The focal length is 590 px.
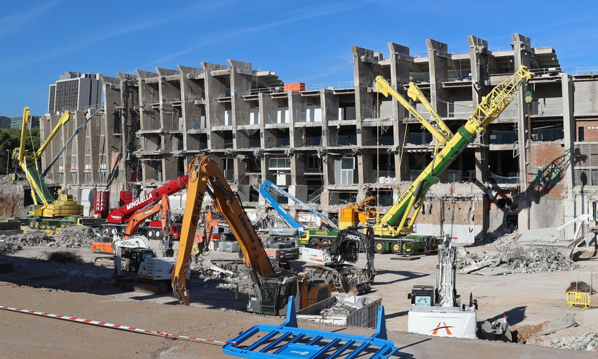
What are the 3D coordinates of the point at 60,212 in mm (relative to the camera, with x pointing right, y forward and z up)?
(-20811, 51062, -2875)

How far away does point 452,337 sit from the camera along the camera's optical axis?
42.1ft

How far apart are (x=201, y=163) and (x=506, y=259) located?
19358mm

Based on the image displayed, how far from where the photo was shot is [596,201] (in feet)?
134

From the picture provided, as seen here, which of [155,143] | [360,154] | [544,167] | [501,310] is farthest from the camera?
[155,143]

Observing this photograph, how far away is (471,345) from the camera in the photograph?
12062 mm

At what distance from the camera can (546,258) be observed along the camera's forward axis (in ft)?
101

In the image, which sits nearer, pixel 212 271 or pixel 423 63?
pixel 212 271

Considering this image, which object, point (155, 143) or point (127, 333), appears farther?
point (155, 143)

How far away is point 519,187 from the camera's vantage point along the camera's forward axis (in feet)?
144

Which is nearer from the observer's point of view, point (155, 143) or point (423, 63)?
point (423, 63)

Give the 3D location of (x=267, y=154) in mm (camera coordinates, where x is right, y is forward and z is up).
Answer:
(-3089, 56812, 2433)

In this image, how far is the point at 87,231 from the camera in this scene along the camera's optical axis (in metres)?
46.3

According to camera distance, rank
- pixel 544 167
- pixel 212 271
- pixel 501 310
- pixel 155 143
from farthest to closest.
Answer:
pixel 155 143 > pixel 544 167 > pixel 212 271 > pixel 501 310

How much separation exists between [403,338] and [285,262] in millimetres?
16770

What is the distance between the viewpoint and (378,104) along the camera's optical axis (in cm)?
4891

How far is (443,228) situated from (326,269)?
22929mm

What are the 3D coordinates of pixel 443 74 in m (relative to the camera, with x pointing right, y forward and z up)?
(11.81, 48.03, 8.62)

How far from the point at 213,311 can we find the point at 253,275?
3.57 m

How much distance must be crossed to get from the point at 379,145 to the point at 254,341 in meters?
39.8

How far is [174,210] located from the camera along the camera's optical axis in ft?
192

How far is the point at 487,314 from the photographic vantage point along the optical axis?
21.1 metres

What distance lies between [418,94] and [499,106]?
5.71 m
